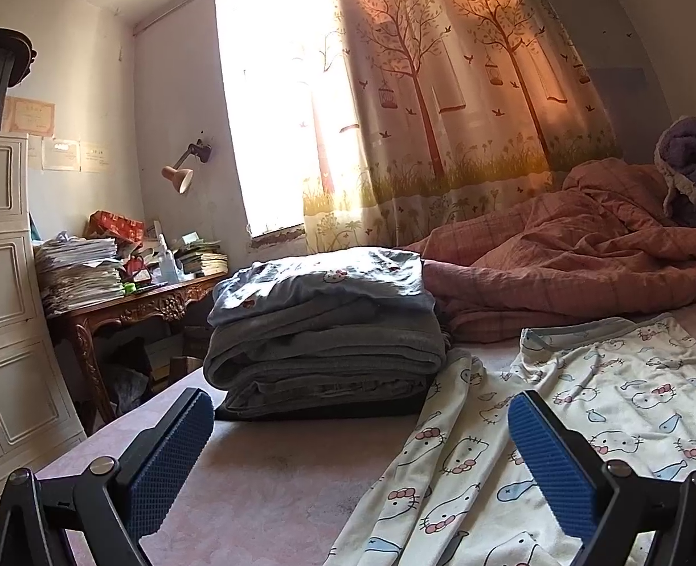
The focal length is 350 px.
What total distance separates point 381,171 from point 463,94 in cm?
48.6

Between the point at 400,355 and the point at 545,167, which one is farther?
the point at 545,167

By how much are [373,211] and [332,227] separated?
0.185 meters

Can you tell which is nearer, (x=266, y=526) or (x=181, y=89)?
(x=266, y=526)

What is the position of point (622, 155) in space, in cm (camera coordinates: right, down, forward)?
(124.0, -58.9, 115.2)

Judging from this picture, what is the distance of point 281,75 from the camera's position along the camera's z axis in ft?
4.844

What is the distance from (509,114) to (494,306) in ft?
3.430

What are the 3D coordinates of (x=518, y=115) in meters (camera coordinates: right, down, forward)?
(0.697, -0.696, 1.203)

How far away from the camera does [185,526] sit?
22.1cm

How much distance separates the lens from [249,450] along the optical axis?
1.170 ft

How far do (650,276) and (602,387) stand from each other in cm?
28.2

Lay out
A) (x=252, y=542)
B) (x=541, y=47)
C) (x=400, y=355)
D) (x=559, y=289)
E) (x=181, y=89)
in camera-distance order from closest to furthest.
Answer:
1. (x=252, y=542)
2. (x=400, y=355)
3. (x=559, y=289)
4. (x=541, y=47)
5. (x=181, y=89)

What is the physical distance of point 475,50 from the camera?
3.768 ft

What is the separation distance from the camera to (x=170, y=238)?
5.646 ft

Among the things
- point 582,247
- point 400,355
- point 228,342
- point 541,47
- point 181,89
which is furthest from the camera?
point 181,89

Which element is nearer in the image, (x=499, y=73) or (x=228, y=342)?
(x=228, y=342)

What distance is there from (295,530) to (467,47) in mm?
1591

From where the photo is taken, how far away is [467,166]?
4.291 ft

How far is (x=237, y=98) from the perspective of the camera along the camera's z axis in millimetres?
1540

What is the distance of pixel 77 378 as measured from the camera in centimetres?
92.3

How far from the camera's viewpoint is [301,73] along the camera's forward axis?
4.478ft

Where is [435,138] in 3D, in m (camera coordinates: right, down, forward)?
(0.370, -0.617, 1.367)

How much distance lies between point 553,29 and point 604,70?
317mm
